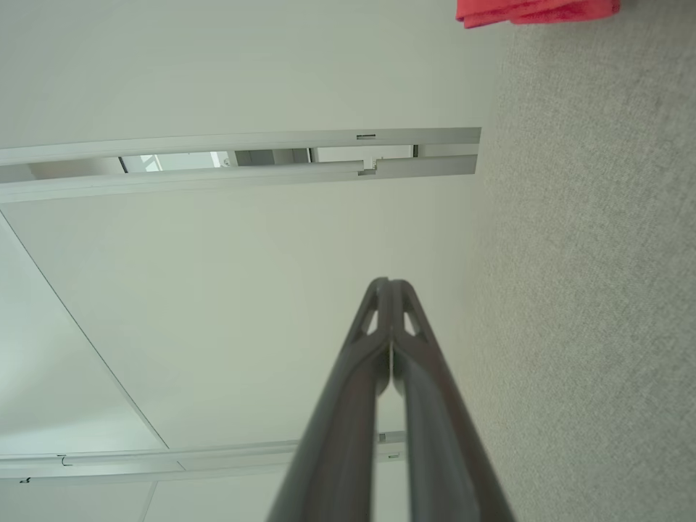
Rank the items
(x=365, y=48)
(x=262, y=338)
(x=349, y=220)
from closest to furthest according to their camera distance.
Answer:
(x=365, y=48) → (x=349, y=220) → (x=262, y=338)

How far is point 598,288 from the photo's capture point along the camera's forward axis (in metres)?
0.179

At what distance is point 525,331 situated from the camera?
0.860 feet

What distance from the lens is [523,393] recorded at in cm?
27.3

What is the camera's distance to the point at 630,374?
0.160 meters

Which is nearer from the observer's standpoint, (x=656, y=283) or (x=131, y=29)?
(x=656, y=283)

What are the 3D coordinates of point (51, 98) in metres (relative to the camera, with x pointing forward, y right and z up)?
(0.676, -0.541, 0.298)

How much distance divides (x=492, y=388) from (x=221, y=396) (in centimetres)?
93.7

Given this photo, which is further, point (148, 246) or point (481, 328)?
point (148, 246)

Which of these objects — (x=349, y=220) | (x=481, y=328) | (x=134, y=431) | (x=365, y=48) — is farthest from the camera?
(x=134, y=431)

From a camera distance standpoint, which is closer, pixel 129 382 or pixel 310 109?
pixel 310 109

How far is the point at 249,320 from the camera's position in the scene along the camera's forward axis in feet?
3.041

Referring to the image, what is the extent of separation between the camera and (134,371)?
39.97 inches

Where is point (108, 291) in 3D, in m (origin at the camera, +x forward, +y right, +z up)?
(0.868, -0.552, -0.071)

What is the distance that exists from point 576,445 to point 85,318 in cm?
104.9

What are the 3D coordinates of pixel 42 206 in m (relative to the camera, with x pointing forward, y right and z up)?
(0.754, -0.613, 0.109)

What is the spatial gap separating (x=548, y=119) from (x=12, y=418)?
5.255 feet

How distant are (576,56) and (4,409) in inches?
63.01

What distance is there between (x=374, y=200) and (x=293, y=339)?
44.5 centimetres

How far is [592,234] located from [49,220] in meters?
0.951

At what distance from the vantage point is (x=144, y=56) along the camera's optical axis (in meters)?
0.629

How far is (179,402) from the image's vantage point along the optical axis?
109.3 centimetres

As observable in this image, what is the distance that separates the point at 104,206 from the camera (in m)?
0.757
